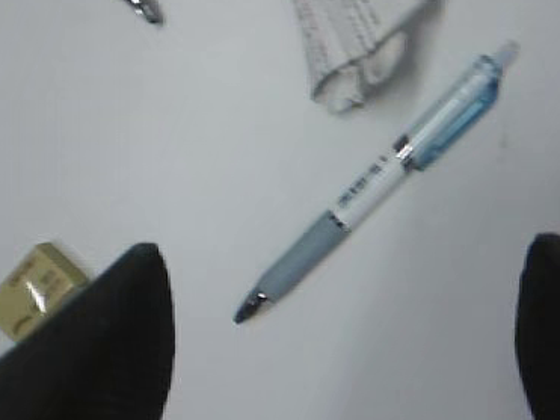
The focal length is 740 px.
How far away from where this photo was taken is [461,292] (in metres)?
0.274

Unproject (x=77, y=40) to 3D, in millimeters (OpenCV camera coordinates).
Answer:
(-76, -64, 284)

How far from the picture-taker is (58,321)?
3.80 inches

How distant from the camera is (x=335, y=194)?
277 mm

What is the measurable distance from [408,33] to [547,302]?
0.594 feet

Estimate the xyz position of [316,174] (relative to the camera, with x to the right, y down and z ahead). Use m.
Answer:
(0.013, -0.013, 0.277)

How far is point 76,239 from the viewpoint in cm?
29.2

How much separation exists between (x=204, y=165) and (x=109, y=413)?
0.188m

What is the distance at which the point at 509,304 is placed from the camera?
0.892 ft

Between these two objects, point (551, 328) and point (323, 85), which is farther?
point (323, 85)

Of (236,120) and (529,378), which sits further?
(236,120)

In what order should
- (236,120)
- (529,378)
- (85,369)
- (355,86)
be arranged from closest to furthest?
(85,369)
(529,378)
(355,86)
(236,120)

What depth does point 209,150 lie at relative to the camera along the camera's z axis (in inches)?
11.09

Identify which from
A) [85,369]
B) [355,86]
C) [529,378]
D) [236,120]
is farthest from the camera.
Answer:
[236,120]

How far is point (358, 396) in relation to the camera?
0.930 feet

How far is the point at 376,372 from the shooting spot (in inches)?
11.08

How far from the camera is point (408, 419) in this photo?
0.924 ft

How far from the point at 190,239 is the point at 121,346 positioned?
18.5 centimetres

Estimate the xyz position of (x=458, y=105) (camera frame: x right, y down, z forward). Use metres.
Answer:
(0.064, -0.038, 0.260)

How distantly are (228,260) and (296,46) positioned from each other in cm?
8.5

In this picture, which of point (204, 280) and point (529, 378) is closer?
point (529, 378)

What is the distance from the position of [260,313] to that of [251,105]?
0.078 m

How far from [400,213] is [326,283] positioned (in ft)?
0.125
